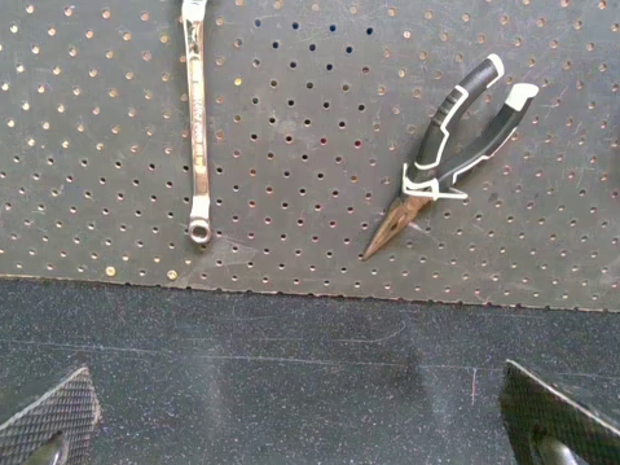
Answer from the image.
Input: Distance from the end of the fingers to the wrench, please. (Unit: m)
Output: 0.245
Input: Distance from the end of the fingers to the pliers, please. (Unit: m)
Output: 0.242
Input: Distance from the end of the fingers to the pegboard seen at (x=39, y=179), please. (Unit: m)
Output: 0.309
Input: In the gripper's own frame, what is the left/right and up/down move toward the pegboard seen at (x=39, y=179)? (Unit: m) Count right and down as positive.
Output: (-0.208, 0.032)
